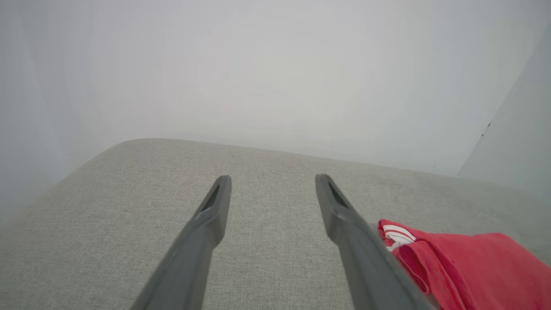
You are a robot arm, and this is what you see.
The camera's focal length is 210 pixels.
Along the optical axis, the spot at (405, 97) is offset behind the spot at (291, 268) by 38.1 cm.
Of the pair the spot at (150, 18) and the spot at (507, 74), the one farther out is the spot at (507, 74).
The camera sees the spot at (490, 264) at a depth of 19.3 cm.
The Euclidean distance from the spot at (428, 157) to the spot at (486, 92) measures 24.8 cm.
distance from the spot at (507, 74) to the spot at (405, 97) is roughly 32.1 cm
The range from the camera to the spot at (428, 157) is 70.3 cm.
